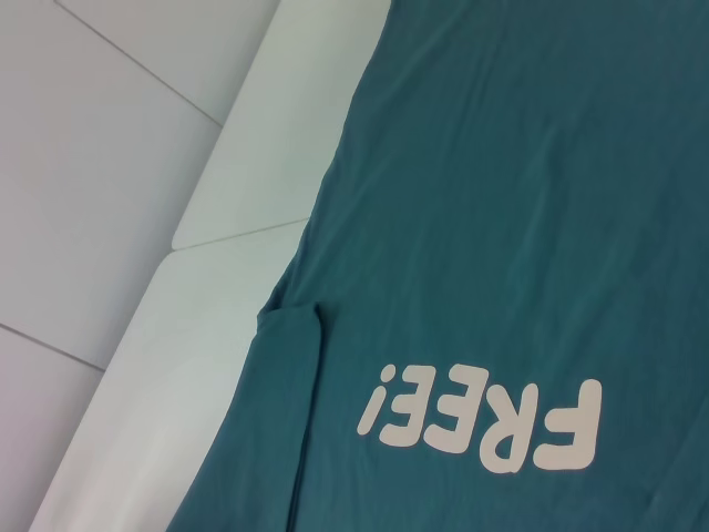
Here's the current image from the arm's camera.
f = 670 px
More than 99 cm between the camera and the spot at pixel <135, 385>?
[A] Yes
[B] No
[B]
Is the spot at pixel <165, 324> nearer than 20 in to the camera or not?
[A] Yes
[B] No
[B]
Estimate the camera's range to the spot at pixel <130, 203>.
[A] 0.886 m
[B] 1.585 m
[A]
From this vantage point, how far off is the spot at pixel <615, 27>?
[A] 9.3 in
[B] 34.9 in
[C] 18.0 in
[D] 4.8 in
[C]
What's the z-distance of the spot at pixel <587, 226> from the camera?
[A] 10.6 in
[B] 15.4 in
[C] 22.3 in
[B]
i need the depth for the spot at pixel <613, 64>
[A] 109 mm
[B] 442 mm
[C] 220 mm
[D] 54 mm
[B]
